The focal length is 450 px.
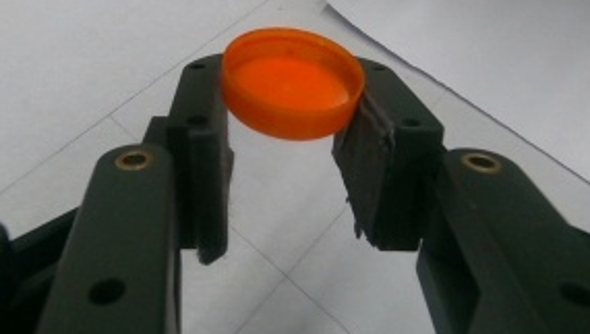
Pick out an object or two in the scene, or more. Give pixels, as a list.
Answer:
- cap (290, 81)

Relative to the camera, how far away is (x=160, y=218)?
0.064m

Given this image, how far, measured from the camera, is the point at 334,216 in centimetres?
15.9

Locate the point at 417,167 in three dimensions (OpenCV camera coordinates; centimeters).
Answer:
(2.3, 0.0, 8.7)

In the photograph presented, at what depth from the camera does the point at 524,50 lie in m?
0.209

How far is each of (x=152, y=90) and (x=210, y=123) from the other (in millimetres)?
108

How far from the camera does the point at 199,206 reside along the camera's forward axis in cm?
8.5

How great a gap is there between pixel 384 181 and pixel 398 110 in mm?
14

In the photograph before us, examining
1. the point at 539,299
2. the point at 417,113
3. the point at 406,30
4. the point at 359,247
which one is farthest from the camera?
the point at 406,30

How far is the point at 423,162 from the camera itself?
8.7cm

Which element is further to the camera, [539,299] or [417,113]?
[417,113]

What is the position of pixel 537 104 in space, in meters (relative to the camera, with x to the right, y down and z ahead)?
(0.099, -0.026, 0.193)

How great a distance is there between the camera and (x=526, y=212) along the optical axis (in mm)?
71

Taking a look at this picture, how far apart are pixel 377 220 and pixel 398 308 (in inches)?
2.57

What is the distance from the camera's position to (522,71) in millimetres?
202

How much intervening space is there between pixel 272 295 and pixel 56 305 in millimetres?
97

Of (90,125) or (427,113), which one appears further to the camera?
(90,125)

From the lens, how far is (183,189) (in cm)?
8.3
